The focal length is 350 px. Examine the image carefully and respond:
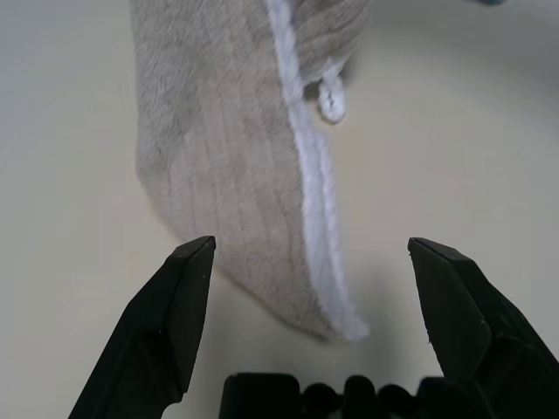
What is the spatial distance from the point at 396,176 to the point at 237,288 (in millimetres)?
120

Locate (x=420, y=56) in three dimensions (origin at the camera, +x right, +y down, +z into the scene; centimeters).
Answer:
(11.6, -13.0, 28.0)

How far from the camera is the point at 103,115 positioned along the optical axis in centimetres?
27.7

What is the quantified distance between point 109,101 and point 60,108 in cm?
4.3

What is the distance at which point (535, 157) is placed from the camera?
21.7 centimetres

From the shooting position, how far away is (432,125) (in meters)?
0.238

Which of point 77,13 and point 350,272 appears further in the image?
point 77,13

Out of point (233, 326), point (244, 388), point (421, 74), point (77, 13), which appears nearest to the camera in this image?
point (244, 388)

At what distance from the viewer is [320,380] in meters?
0.161

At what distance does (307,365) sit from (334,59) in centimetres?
19.4

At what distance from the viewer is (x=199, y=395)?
0.162m

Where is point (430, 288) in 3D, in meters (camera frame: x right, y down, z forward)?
(0.046, 0.022, 0.104)

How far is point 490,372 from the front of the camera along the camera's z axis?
74 mm

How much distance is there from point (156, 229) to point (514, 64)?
0.292 meters

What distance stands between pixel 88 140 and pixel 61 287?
0.397 ft

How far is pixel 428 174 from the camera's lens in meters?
0.217

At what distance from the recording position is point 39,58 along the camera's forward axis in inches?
13.08

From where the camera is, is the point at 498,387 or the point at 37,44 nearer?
the point at 498,387

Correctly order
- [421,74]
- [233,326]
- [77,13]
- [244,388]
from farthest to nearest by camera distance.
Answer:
[77,13]
[421,74]
[233,326]
[244,388]

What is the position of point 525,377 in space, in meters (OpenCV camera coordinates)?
(0.049, 0.032, 0.068)

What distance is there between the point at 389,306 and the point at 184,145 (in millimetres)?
132

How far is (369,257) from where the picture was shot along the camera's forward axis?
190 mm

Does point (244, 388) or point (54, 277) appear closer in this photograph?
point (244, 388)
